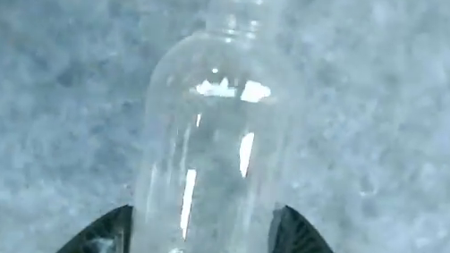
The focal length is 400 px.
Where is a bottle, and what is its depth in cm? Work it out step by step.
Location: (219, 107)
Endpoints: (140, 165), (278, 187)
Apparent size = sqrt((278 - 140)**2 + (187 - 165)**2) = 140 px
Actual size ~ 4.4 cm
Depth = focal length * actual size / apparent size = 400 * 4.4 / 140 = 12.6 cm
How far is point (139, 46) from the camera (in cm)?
11.9
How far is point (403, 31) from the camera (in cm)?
12.1
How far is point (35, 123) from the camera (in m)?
0.125
